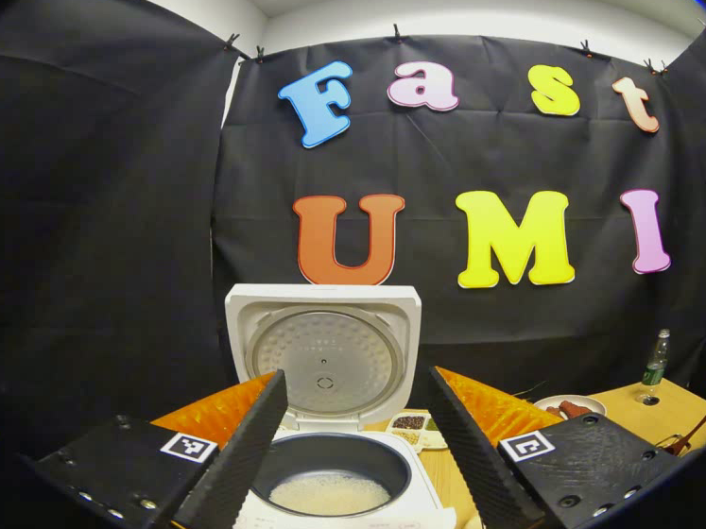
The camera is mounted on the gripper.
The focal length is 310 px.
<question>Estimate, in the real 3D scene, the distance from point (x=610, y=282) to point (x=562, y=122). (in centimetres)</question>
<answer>roughly 57.4cm</answer>
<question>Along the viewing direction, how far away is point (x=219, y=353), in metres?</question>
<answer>I'd estimate 0.825m.</answer>
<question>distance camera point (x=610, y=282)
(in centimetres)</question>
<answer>It's roughly 62.4cm from the lens.</answer>
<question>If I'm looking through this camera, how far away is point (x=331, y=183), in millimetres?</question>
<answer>825mm from the camera.</answer>
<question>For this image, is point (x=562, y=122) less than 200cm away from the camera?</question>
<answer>yep</answer>
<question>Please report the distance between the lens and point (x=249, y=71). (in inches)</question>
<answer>33.9in, roughly.</answer>
